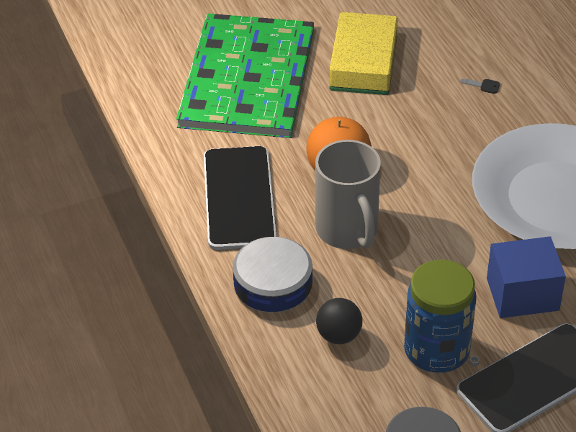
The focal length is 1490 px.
**Question:** What distance is the sponge seen at x=363, y=53 from the camera at? In feet, please.
**Answer:** 6.0

**Question:** 10 feet — is the phone seen at x=238, y=196 closer than that to the camera? Write 1 for yes and 0 for no.
**Answer:** 1

**Question:** What's the depth to pixel x=502, y=400? In feet, please.
**Answer:** 4.9

**Question:** State how much farther from the camera pixel x=382, y=22 is than the ball seen at x=339, y=320. In feet, please.
**Answer:** 1.1

**Question:** Which one's nearer, pixel x=105, y=178 or the can seen at x=272, y=274?
**Answer:** can seen at x=272, y=274

